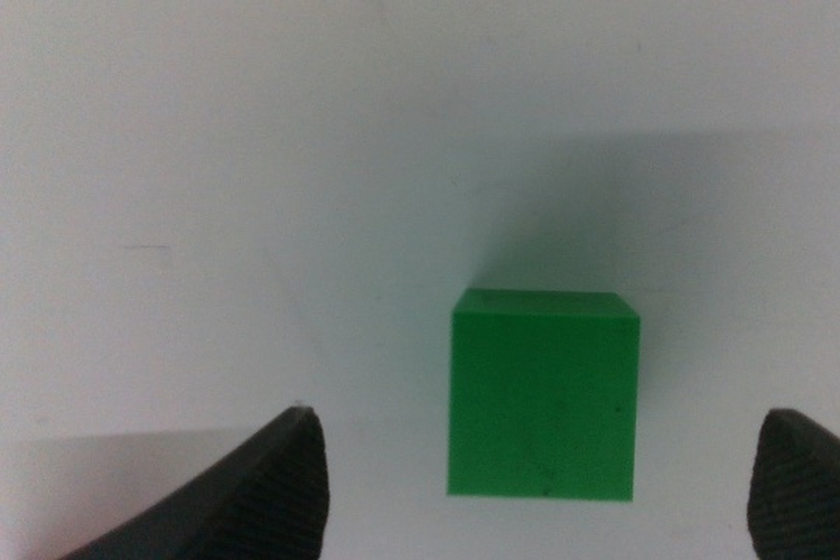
How far to the side of the end effector does the green cube lie? In cm, please.
0.5 cm right
How far should the end effector advance along its axis to be level with the green cube?
A. 12.7 cm B. 6.3 cm
B
